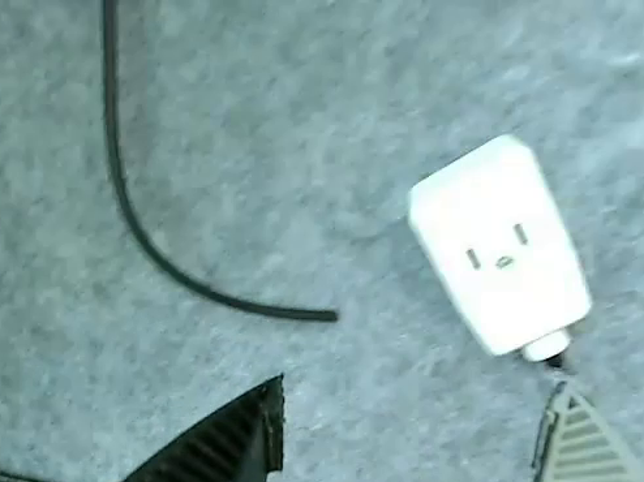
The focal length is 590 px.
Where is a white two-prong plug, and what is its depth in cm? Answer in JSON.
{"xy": [486, 222], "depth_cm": 14.2}
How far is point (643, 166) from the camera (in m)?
0.15
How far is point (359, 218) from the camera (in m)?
0.17
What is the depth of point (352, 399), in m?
0.18
